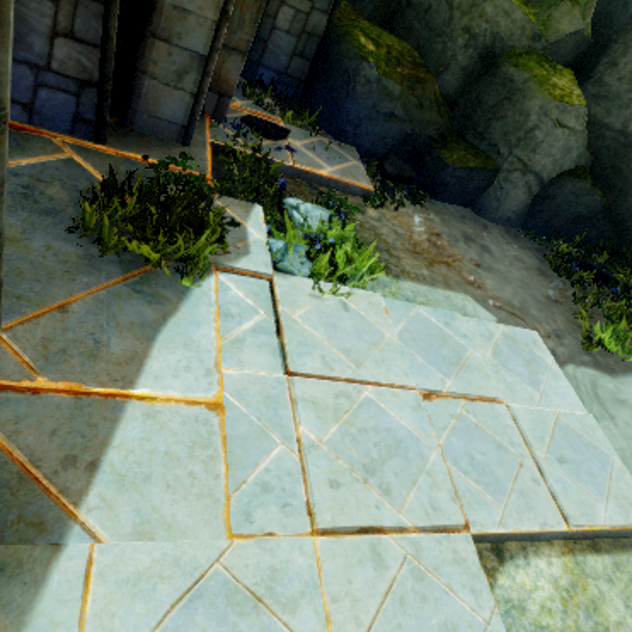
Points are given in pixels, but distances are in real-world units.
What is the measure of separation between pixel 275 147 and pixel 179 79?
1701 millimetres

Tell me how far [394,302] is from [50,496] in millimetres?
3379

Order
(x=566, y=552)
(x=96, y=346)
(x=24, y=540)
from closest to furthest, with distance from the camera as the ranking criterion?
1. (x=24, y=540)
2. (x=96, y=346)
3. (x=566, y=552)

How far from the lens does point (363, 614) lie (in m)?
3.11

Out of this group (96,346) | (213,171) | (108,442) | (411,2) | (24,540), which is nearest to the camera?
(24,540)

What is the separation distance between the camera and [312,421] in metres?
3.85

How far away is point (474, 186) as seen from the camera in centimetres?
794

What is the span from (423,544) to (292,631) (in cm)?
104

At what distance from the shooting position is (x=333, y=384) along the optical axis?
4176 mm

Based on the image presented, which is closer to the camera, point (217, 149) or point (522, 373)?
point (522, 373)

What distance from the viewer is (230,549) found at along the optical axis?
10.00 feet

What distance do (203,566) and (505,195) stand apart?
275 inches

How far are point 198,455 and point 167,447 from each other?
0.59 ft

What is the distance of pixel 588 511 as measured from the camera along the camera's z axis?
4.39 meters

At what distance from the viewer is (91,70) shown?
4.69 meters

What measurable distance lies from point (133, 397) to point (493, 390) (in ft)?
10.3

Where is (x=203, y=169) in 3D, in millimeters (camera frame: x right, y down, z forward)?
(-1139, -1533, 5601)

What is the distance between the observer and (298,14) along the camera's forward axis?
7433 mm

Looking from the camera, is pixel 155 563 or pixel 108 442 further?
pixel 108 442

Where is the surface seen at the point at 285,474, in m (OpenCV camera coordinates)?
(-0.17, 0.96, 3.52)

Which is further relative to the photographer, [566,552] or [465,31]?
[465,31]

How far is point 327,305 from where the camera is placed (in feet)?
15.7

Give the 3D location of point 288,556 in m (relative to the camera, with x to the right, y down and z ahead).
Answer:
(-0.13, 1.28, 3.14)
